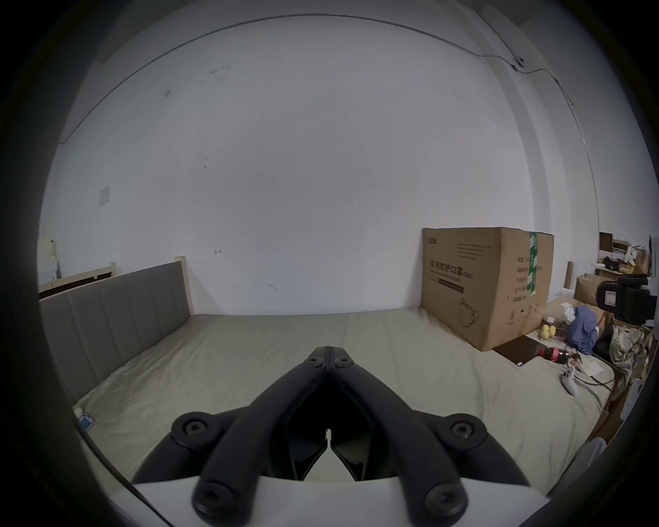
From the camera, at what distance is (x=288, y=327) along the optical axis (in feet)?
3.125

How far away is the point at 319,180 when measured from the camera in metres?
1.032

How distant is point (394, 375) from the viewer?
55.0 cm

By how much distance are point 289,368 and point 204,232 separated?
939 mm

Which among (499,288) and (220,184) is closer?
(499,288)

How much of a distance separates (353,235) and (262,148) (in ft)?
2.482

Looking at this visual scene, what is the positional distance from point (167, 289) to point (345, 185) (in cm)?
116.9

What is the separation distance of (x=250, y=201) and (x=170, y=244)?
64.7 cm

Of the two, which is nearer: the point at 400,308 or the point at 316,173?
the point at 316,173

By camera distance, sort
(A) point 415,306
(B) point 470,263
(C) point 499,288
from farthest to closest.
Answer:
(A) point 415,306 > (B) point 470,263 > (C) point 499,288

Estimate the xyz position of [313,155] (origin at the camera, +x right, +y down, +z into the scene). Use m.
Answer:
(-0.095, -0.628, 1.006)

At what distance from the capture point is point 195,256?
1.040 meters

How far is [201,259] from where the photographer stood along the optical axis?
3.436 ft

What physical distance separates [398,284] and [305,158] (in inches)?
36.85

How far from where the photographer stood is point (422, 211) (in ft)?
3.578

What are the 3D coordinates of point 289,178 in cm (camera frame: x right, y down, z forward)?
(-23.0, -48.8, 101.9)

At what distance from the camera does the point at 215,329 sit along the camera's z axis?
0.876m

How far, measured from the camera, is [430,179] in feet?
3.477

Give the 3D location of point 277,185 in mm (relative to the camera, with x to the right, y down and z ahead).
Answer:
(-300, -448, 1021)

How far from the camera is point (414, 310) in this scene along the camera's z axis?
1.098m

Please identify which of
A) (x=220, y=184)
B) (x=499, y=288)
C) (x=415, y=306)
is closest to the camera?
(x=499, y=288)

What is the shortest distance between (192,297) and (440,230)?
1.564 meters

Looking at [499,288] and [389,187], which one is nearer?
[499,288]
